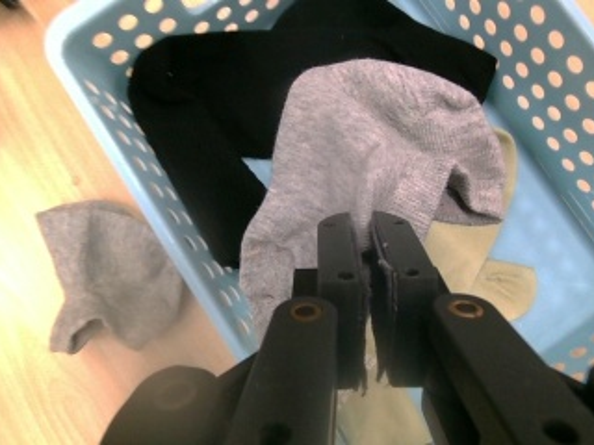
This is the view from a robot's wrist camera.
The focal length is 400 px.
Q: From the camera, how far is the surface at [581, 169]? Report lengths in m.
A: 0.218 m
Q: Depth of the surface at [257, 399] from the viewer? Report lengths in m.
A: 0.052 m
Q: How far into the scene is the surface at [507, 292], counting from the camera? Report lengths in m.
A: 0.231 m
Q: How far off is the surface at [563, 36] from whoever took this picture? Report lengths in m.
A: 0.183 m
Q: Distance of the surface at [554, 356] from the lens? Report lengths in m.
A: 0.232 m
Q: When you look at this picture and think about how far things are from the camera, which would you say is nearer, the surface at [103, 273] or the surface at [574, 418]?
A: the surface at [574, 418]
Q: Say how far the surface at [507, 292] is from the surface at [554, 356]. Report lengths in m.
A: 0.050 m
